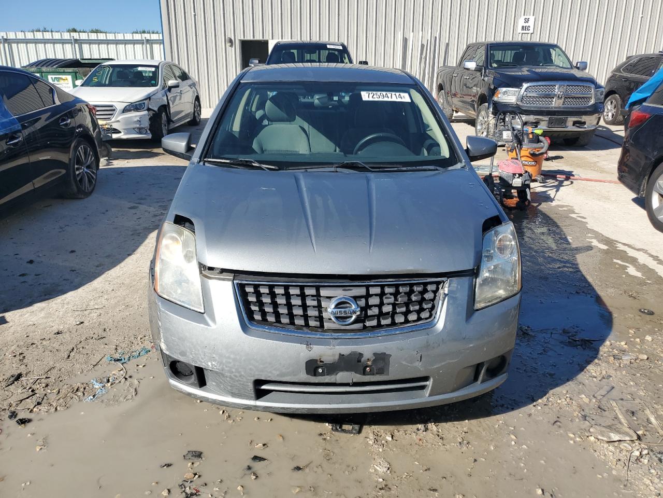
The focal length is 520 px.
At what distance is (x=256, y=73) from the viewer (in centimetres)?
395

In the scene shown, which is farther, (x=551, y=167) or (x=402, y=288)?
(x=551, y=167)

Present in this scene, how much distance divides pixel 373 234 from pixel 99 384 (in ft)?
5.82

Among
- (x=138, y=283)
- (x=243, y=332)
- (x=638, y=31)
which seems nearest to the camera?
(x=243, y=332)

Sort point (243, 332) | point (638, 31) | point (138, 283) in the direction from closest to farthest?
1. point (243, 332)
2. point (138, 283)
3. point (638, 31)

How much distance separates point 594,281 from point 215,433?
11.0ft

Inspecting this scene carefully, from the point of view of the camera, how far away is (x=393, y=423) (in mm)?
2629

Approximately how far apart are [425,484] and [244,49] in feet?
55.9

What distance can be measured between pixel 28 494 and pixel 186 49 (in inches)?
654

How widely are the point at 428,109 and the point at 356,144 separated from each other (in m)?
0.66

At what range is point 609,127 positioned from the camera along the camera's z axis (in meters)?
13.0

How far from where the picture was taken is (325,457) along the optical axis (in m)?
2.41

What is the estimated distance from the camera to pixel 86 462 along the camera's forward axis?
7.71 feet

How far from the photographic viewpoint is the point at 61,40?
71.0ft

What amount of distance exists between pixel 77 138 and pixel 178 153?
134 inches

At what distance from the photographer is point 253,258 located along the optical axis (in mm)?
2234

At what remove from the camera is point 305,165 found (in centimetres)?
313

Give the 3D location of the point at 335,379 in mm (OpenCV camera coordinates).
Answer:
(18, 549, 2197)

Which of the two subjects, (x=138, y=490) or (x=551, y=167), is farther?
(x=551, y=167)

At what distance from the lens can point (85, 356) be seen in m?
3.19

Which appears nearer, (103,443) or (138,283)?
(103,443)

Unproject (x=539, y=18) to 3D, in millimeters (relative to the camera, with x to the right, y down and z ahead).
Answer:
(6643, -7338, 16719)

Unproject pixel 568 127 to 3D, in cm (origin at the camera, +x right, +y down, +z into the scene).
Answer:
(429, -218, 945)
